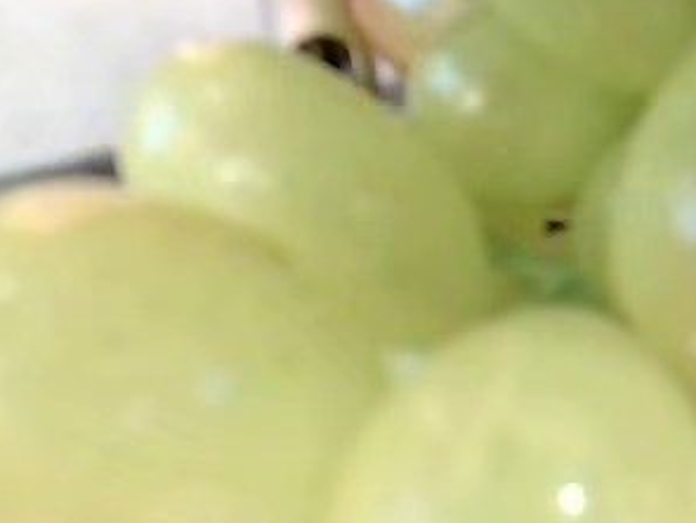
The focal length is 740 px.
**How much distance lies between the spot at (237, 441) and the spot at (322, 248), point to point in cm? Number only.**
1.9

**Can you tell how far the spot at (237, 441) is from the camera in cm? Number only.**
6.9

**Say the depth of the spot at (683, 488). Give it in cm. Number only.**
5.8

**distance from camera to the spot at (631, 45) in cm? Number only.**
6.8

